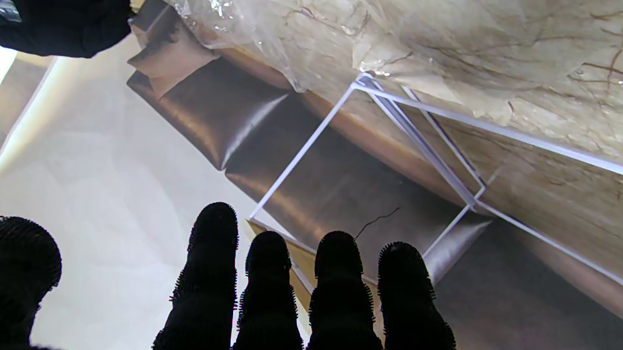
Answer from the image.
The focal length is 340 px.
Please identify which of the spot at (572, 218) and the spot at (199, 175) is nearest the camera.
The spot at (572, 218) is closer to the camera.
Compute the depth of the spot at (74, 298) in camera coordinates.
Somewhere near 25.1in.
More than 40in between the camera and the spot at (505, 305)? Answer yes or no.
no
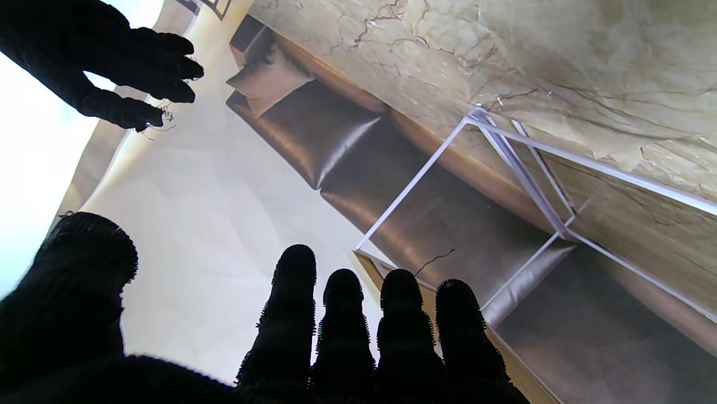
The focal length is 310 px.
Please identify which of the spot at (471, 238) and the spot at (23, 148) is nearest the camera.
The spot at (471, 238) is closer to the camera.
Compute the depth of the spot at (394, 226) in camera coordinates.
Somewhere near 21.2in.
More than 10in between the camera and the spot at (242, 77)? Answer yes or no.
yes
